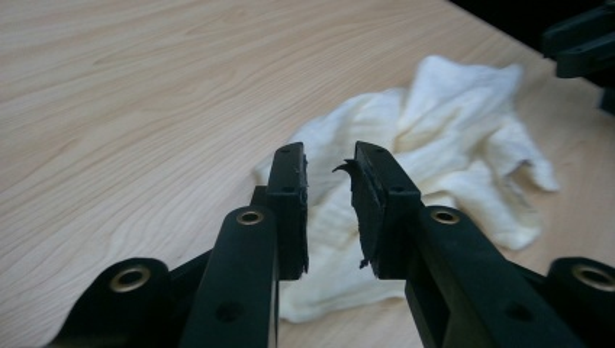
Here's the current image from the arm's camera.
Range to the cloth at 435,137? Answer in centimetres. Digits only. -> 21.7
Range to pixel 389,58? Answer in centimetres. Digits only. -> 29.8
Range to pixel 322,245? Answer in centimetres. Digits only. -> 17.8
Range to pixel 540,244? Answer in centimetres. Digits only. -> 20.4
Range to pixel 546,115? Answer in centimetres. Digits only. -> 28.7
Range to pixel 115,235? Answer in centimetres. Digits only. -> 16.6
